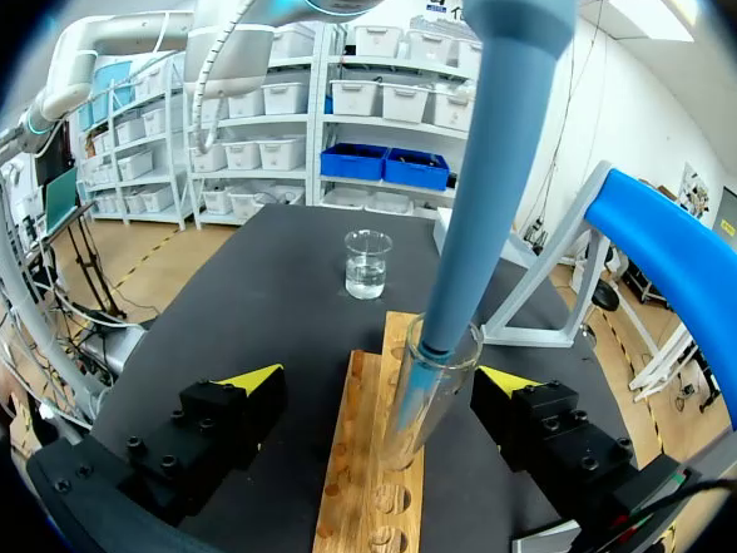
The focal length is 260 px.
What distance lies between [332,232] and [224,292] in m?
0.262

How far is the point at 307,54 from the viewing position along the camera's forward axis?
136.7 cm

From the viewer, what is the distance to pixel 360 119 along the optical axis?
56.87 inches

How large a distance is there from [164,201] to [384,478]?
10.356 ft

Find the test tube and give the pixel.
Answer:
[425,385]

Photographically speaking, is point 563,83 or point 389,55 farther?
point 563,83

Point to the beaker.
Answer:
(365, 263)

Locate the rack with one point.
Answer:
(365, 512)

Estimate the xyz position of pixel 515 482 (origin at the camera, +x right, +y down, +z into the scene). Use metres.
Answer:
(0.143, 0.205, 0.171)

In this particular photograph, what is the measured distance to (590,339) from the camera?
132.7 cm

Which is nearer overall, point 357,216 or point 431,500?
point 431,500

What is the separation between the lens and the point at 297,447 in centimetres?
20.7

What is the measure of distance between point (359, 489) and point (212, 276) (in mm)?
392

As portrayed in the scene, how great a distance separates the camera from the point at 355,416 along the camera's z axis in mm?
228

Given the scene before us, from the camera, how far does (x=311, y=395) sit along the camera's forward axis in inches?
10.10

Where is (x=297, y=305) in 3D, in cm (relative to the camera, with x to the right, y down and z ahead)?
(-10.1, 4.1, 36.7)

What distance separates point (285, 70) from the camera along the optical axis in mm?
1640

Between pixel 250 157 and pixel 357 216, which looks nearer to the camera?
pixel 357 216

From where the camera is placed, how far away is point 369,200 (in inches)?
76.34

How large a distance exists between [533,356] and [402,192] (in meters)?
2.015
